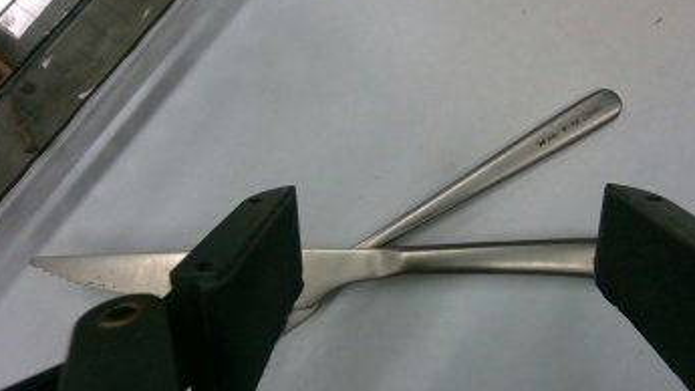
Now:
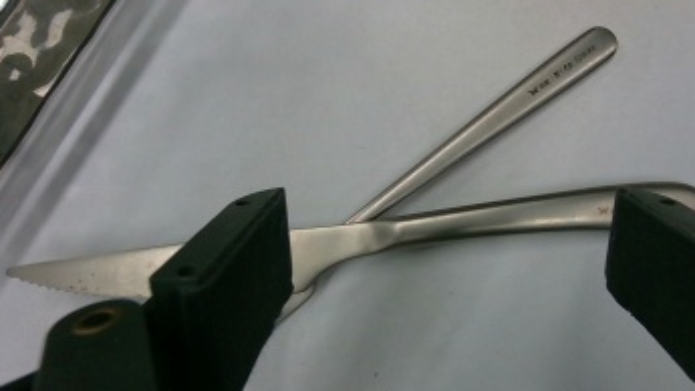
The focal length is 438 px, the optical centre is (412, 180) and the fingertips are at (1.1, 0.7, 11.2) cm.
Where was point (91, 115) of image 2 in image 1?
[125, 120]
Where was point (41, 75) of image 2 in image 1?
[84, 79]
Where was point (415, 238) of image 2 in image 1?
[420, 269]
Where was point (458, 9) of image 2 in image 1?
[478, 58]
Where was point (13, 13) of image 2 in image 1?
[72, 22]
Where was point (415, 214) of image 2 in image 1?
[421, 245]
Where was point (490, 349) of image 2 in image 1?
[478, 379]
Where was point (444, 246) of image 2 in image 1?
[445, 279]
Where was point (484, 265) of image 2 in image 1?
[481, 300]
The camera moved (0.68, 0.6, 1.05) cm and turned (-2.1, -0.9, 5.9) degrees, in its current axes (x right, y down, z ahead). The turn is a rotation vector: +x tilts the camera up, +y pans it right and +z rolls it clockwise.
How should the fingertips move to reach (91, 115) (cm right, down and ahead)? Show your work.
Same point in image 1: (125, 120)
Lens distortion: small
Corrected for the turn = (125, 120) rotated by (2.1, 0.9, -5.9) degrees = (128, 134)
Parallax in x = 128 − 91 = 37 px
Pixels from centre = 128 − 412 = -284 px
Depth = (focal length × move right − pixels from centre × move ahead) / parallax = (438 × 0.68 − (-284) × 1.05) / 37 = (297.84 − (-298.2)) / 37 = 596.04 / 37 = 16.1 cm
Right of the camera ≈ -12.0 cm
Down from the camera ≈ -2.4 cm
Offset = (right, down, depth) − fingertips = (-12.0, -2.4, 16.1) − (1.1, 0.7, 11.2) = (-13.1, -3.1, 4.9) cm
Would closing now pinch that exact spot? no
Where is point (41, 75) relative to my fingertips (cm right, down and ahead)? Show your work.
Same point in image 1: (84, 79)
Lens distortion: small
Corrected for the turn = (84, 79) rotated by (2.1, 0.9, -5.9) degrees = (83, 97)
Parallax in x = 83 − 41 = 42 px
Pixels from centre = 83 − 412 = -329 px
Depth = (focal length × move right − pixels from centre × move ahead) / parallax = (438 × 0.68 − (-329) × 1.05) / 42 = (297.84 − (-345.45)) / 42 = 643.29 / 42 = 15.3 cm
Right of the camera = (x − centre x) × depth / focal length = (41 − 412) × 15.3 / 438 = -13.0 cm
Down from the camera = (y − centre y) × depth / focal length = (75 − 180) × 15.3 / 438 = -3.7 cm
Offset = (right, down, depth) − fingertips = (-13.0, -3.7, 15.3) − (1.1, 0.7, 11.2) = (-14.1, -4.4, 4.1) cm
Would closing now pinch that exact spot? no
